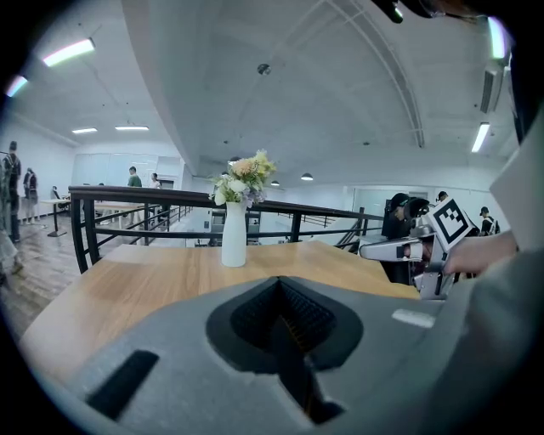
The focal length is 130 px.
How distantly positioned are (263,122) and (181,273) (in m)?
3.55

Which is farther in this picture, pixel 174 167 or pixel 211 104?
pixel 174 167

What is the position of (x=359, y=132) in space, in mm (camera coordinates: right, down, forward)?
(2155, -2107, 2590)

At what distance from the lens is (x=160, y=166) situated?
319.3cm

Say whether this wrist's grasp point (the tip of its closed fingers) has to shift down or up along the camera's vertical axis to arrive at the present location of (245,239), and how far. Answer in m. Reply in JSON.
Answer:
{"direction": "down", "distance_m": 0.037}

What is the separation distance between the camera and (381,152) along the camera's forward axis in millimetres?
3020

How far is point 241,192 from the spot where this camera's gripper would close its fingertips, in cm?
33.0

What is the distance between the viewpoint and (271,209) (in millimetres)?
855

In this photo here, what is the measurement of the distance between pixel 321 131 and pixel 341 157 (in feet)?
4.83

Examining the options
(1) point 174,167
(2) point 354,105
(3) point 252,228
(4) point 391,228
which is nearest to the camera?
(4) point 391,228

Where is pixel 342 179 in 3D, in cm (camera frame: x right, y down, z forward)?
(274.5, -147.5, 484.1)

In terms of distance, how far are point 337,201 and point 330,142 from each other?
106.94 inches

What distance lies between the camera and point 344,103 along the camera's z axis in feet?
6.22

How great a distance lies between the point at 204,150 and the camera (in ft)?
12.99

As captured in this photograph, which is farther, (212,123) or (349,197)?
(349,197)

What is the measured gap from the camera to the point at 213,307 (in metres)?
0.06

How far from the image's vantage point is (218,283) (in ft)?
1.10

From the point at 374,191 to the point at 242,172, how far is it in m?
6.41

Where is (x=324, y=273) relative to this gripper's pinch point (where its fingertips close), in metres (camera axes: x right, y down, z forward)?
(0.185, 0.175, 0.355)

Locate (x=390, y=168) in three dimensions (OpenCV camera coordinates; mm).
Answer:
(3966, -1617, 3397)

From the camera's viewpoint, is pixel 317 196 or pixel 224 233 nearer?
pixel 224 233

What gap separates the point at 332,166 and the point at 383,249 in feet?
16.94

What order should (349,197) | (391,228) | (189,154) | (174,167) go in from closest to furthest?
(391,228) → (189,154) → (174,167) → (349,197)

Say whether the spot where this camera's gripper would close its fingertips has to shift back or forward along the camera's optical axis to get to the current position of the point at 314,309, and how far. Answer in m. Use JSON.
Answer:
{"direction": "back", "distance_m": 0.043}

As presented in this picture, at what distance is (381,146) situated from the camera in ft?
9.25

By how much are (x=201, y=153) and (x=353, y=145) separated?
5078 mm

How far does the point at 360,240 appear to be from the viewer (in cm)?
130.6
